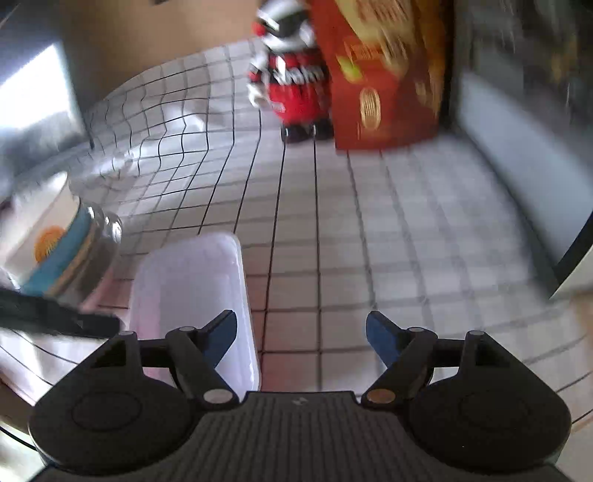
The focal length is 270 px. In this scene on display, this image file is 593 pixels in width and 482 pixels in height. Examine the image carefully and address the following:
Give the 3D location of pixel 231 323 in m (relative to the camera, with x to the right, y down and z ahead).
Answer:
(-0.027, 0.034, 0.110)

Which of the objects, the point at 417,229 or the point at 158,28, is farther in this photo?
the point at 158,28

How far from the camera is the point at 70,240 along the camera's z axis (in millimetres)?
209

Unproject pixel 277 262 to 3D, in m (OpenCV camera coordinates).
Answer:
(-0.016, 0.019, 0.259)

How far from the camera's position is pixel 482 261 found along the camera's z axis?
21.8 cm

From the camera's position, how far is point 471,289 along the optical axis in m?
0.203

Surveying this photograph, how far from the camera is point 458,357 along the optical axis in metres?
0.066

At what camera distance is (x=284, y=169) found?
0.363 m

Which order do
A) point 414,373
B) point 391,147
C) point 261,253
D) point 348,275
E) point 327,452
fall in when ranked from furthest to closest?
point 391,147
point 261,253
point 348,275
point 414,373
point 327,452

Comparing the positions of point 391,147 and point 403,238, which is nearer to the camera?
point 403,238

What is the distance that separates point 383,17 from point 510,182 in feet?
0.764

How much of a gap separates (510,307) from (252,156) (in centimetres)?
38.9

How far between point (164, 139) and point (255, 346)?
40.9 centimetres

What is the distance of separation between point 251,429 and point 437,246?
249 millimetres

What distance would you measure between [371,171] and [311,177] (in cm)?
7.8

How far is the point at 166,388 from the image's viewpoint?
52 millimetres

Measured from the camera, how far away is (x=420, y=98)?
0.965 ft

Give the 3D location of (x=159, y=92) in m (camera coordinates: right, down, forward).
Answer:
(-0.269, -0.301, 0.432)

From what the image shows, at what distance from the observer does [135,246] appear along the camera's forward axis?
0.999 ft

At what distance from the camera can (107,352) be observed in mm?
63

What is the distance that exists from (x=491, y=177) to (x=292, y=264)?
0.300 m

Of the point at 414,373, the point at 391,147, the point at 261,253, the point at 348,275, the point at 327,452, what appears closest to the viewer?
the point at 327,452

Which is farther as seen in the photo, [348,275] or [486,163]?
[486,163]
